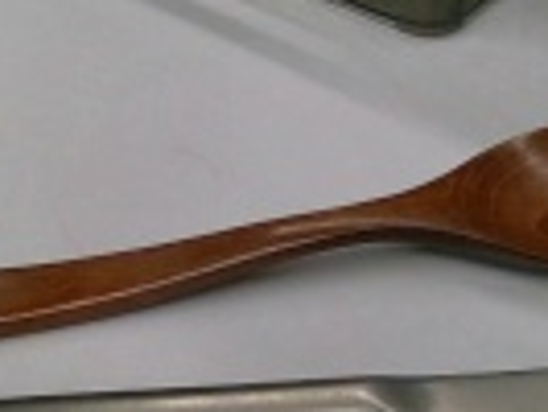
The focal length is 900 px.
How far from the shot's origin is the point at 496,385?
163mm

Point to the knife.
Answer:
(418, 405)

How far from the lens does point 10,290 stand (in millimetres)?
188

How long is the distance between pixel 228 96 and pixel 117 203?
0.046 meters

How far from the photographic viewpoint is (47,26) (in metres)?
0.273

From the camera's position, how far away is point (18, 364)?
179 millimetres

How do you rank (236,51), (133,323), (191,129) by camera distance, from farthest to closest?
1. (236,51)
2. (191,129)
3. (133,323)

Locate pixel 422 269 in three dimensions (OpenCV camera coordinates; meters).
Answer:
(0.030, 0.013, 0.188)

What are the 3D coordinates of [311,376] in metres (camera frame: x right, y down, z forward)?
(0.007, 0.033, 0.170)

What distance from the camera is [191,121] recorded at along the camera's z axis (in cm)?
23.1

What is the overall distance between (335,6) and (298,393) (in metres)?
0.137

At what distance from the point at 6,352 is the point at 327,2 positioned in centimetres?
14.2

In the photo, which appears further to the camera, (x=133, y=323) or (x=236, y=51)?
(x=236, y=51)

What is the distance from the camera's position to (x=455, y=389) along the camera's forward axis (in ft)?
0.535

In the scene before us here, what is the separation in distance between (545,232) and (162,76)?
0.377 feet

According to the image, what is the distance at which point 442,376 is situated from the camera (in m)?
0.165

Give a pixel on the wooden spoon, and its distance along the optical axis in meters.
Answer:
(377,220), 0.185 meters

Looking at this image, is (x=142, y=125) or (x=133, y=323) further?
(x=142, y=125)

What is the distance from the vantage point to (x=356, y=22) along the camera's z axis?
0.842 ft
